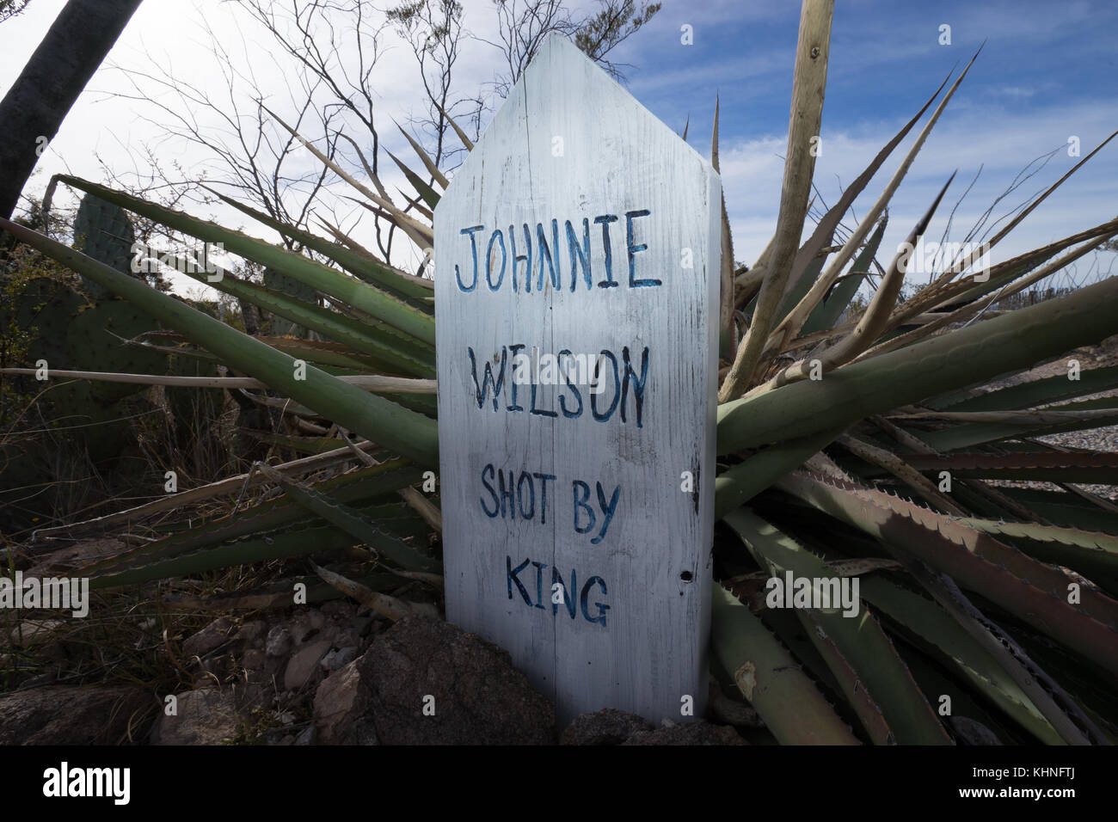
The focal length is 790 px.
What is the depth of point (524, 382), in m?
0.874
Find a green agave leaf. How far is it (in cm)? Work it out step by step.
Position in the image: (279, 262)
Endpoints: (60, 174), (433, 326)
Apparent span = sqrt((433 - 60)^2 + (326 - 174)^2) = 403 px
Actual span: about 59.0 cm
Depth = focal length * actual span / apparent span = 790 * 59.0 / 403 = 115.7 cm
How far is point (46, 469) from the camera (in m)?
1.876
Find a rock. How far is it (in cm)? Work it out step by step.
Position in the image: (435, 685)
Endpoints: (319, 688), (549, 702)
Apparent span = sqrt((549 - 319)^2 + (702 - 688)^2) = 230 px
Actual span: about 24.7 cm
Depth = focal length * actual span / apparent span = 790 * 24.7 / 230 = 84.8 cm
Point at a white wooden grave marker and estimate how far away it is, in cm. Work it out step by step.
Position in the image: (530, 404)
Endpoints: (558, 34), (597, 706)
Apparent span = sqrt((597 - 558)^2 + (706 - 34)^2) = 673 px
Actual span: about 71.2 cm
Depth = focal length * actual span / apparent span = 790 * 71.2 / 673 = 83.6 cm
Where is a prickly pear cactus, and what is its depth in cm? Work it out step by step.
Position in the image: (103, 237)
Endpoints: (96, 197), (111, 294)
Apparent span = sqrt((111 - 96)^2 + (294 - 197)^2) = 98 px
Actual span: about 24.2 cm
Depth = focal length * actual span / apparent span = 790 * 24.2 / 98 = 195.1 cm
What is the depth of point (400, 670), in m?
0.853
